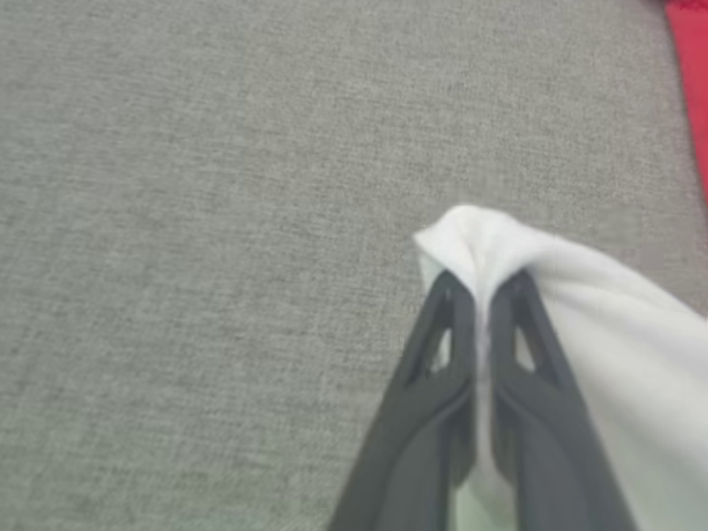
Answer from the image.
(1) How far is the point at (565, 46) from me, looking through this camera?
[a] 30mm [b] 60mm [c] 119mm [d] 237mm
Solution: [d] 237mm
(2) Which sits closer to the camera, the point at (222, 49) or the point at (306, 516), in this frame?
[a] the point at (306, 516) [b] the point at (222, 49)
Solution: [a] the point at (306, 516)
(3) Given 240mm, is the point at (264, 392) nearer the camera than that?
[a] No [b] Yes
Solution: [b] Yes
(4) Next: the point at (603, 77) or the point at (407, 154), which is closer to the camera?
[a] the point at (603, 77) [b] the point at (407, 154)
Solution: [b] the point at (407, 154)
